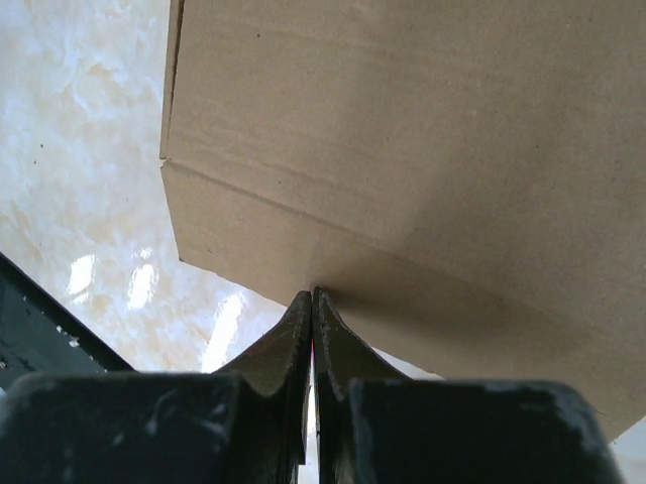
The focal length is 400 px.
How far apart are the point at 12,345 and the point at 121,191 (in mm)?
212

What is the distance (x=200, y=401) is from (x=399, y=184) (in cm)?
9.9

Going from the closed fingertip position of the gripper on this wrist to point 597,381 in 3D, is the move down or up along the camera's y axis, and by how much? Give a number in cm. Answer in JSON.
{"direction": "down", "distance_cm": 1.9}

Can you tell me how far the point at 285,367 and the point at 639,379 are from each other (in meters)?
0.098

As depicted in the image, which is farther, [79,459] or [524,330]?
[524,330]

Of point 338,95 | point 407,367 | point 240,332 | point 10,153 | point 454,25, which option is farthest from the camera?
point 10,153

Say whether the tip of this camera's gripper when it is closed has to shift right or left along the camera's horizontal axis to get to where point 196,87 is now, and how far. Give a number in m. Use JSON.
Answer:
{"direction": "left", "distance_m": 0.042}

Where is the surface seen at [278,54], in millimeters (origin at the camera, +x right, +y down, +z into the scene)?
(-14, -61, 125)

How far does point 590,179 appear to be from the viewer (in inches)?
3.77

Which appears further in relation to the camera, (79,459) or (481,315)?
(481,315)

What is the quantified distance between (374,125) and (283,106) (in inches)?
1.30

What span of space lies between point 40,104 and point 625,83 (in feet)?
1.024

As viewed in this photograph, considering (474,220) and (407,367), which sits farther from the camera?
(407,367)

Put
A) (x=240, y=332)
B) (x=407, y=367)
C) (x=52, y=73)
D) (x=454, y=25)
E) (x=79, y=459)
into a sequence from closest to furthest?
(x=79, y=459), (x=454, y=25), (x=407, y=367), (x=240, y=332), (x=52, y=73)

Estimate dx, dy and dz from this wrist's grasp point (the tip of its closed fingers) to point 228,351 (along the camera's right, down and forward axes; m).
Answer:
(-0.052, 0.043, 0.085)

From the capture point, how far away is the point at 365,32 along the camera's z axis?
0.364 ft

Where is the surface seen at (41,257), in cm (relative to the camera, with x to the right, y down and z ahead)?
(-21.5, 0.9, 29.9)

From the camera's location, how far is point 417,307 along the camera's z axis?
0.442ft

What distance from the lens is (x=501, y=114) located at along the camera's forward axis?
0.332ft

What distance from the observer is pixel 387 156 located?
120 mm

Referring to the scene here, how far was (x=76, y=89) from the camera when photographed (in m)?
0.241

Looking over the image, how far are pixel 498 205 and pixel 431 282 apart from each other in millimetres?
33

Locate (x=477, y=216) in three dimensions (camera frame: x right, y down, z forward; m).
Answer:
(0.044, -0.008, 0.111)

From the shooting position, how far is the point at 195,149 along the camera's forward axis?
151mm

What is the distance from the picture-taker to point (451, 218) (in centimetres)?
11.6

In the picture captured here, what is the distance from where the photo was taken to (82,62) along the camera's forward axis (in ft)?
0.766

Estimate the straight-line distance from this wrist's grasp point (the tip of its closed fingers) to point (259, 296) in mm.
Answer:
72
